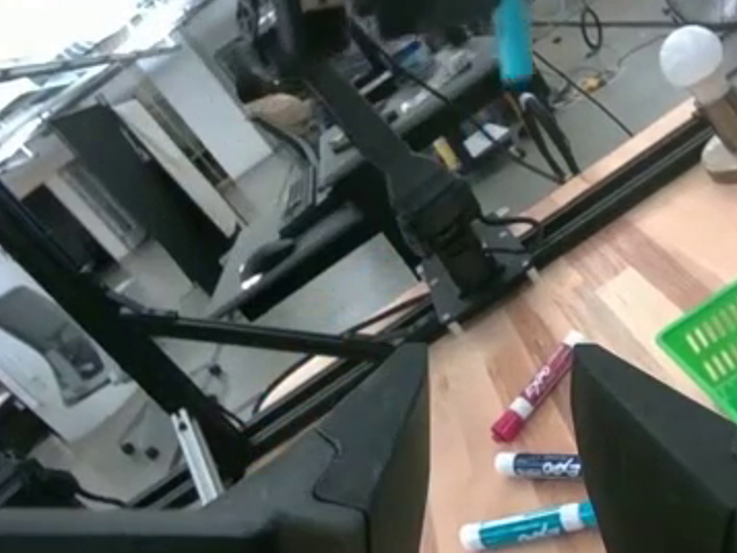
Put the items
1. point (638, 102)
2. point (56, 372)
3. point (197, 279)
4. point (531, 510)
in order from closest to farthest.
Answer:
1. point (531, 510)
2. point (638, 102)
3. point (56, 372)
4. point (197, 279)

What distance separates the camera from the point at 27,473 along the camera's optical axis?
2.734ft

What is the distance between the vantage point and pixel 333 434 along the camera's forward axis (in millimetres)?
75

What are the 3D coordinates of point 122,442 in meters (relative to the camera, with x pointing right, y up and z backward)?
(-1.271, -0.866, -3.672)

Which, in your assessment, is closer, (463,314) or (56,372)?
(463,314)

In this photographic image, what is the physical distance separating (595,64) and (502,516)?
3704mm

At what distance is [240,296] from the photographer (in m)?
1.25

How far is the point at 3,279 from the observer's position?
3.96m

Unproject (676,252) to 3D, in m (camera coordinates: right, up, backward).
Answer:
(0.292, 0.022, -0.608)

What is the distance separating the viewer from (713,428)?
72 mm

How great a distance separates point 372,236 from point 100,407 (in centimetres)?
317.7

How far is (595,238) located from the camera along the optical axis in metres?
0.73

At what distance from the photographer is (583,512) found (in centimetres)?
42.8

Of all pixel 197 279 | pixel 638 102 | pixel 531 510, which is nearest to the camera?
pixel 531 510

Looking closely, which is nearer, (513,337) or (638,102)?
(513,337)

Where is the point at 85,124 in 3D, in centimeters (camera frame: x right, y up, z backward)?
(-151.1, 82.2, -373.6)

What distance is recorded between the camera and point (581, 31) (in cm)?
423.0

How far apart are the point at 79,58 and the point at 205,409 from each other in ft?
12.61

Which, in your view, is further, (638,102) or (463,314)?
(638,102)

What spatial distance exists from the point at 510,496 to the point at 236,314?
2.720ft

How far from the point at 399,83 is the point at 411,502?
1.46m

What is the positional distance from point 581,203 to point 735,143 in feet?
0.63

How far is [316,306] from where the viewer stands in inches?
51.74
